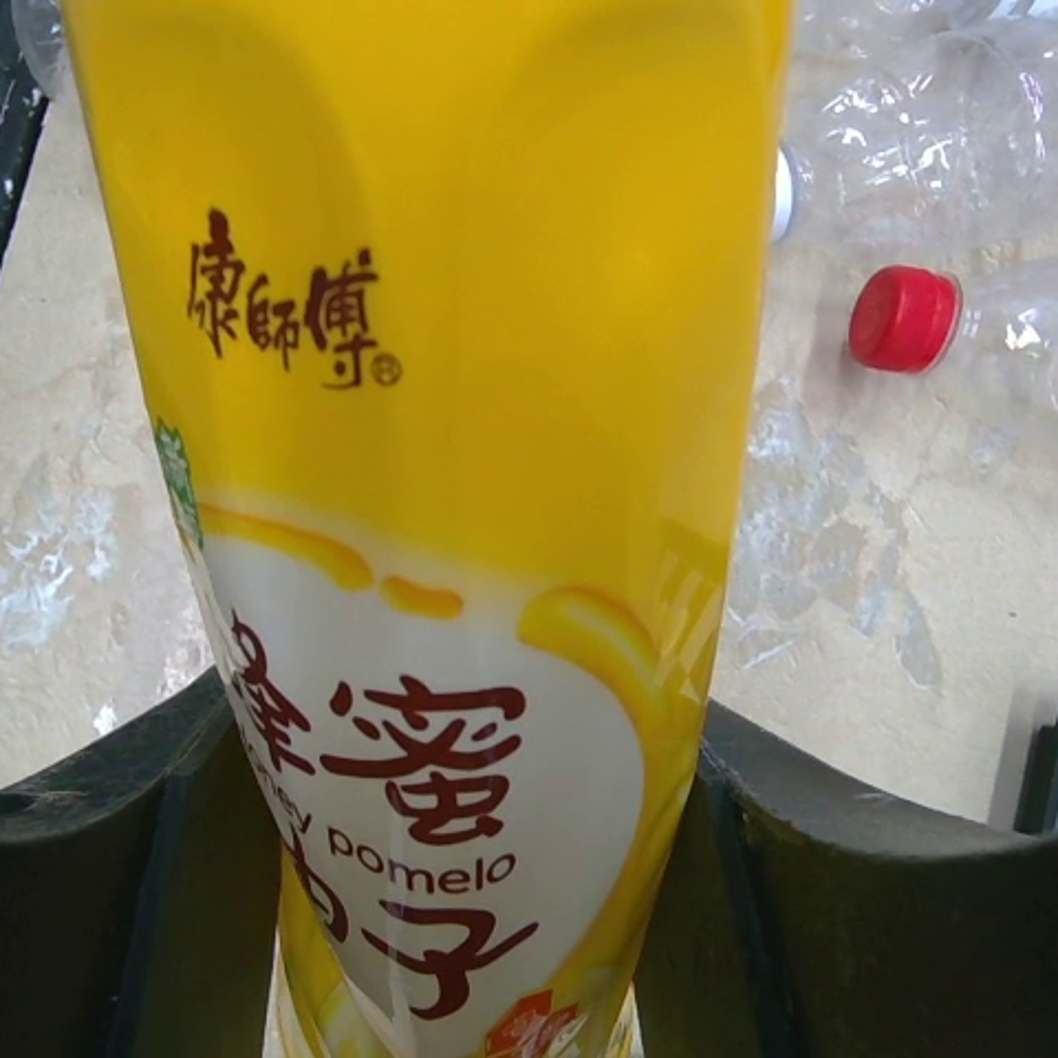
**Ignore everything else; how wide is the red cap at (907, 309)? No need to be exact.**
3 centimeters.

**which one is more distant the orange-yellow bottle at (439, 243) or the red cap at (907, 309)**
The red cap.

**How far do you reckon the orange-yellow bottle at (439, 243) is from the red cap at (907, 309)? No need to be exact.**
25 centimeters.

